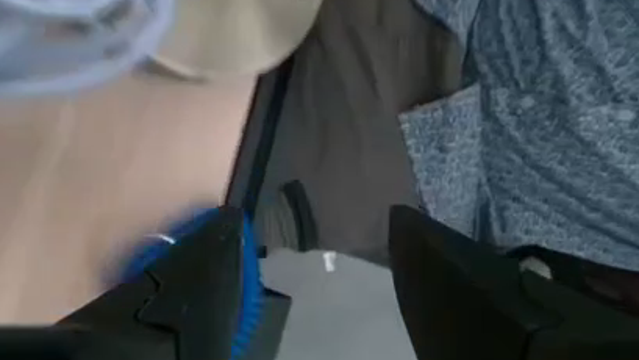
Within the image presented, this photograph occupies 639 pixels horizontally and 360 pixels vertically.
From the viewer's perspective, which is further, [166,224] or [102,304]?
[166,224]

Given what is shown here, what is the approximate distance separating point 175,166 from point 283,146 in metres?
0.044

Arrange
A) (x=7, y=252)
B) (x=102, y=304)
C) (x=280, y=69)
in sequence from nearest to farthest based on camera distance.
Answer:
1. (x=102, y=304)
2. (x=7, y=252)
3. (x=280, y=69)

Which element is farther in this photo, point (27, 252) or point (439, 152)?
point (439, 152)

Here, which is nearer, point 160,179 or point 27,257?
point 27,257

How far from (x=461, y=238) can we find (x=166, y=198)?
0.097m

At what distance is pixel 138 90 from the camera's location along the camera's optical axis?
14.2 cm

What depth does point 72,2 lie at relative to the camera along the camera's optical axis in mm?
82

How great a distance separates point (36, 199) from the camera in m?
0.126

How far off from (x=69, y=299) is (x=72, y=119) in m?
0.050

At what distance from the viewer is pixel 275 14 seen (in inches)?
6.55

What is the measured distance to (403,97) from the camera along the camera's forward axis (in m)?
0.229

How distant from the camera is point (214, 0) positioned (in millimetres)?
149

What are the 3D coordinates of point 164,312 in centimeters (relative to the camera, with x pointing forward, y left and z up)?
(6.3, 1.9, -1.6)

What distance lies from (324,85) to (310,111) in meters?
0.012

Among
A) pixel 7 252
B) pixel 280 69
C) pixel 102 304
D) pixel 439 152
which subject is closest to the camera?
pixel 102 304

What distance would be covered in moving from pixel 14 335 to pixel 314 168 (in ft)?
0.535

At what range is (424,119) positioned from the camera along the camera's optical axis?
232mm

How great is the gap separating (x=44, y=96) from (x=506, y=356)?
0.288 feet

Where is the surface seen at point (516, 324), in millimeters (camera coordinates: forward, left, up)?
(64, -23, -17)

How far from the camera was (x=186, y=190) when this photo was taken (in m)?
0.159

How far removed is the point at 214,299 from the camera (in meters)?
0.078

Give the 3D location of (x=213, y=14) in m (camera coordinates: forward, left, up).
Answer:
(0.149, 0.033, 0.050)
